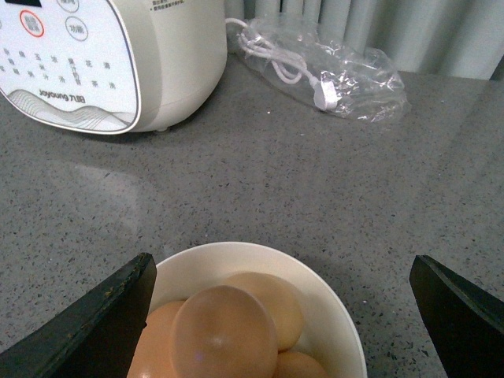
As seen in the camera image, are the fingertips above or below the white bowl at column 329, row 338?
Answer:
Above.
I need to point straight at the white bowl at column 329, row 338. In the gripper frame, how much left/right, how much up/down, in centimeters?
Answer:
3.0 cm right / 6.8 cm down.
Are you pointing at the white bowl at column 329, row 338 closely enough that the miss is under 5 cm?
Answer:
No.
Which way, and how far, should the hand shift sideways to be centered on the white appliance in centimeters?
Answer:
13.7 cm left.
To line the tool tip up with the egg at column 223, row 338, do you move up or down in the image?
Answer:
Down.
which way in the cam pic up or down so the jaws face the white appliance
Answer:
Up.
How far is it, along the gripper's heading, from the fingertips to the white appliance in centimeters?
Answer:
18.7 cm.
